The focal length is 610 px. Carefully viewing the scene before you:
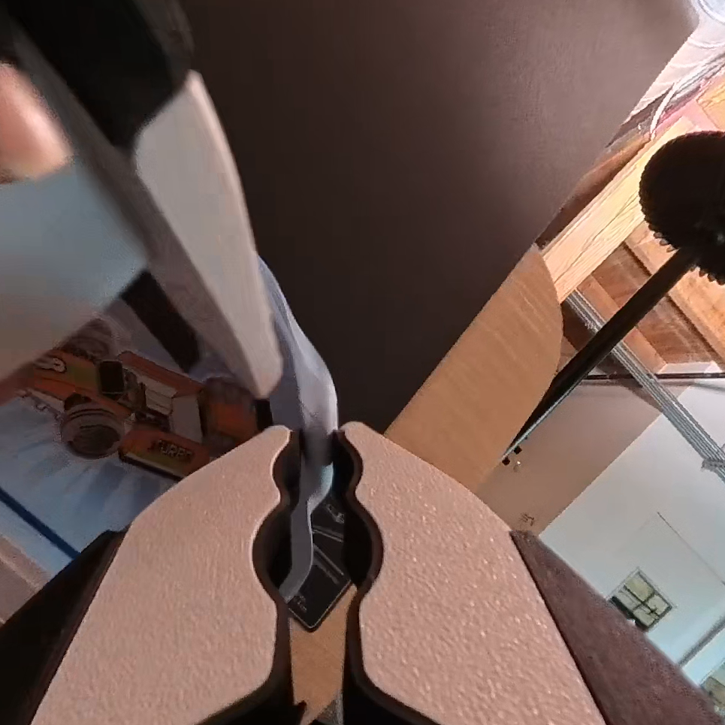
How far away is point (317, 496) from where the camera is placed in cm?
13.8

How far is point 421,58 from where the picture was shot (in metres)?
0.266

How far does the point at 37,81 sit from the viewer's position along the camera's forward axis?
0.234ft

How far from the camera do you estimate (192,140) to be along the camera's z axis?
84mm

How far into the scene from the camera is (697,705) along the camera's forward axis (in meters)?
0.066

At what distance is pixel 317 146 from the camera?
0.227 meters

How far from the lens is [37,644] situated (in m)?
0.068
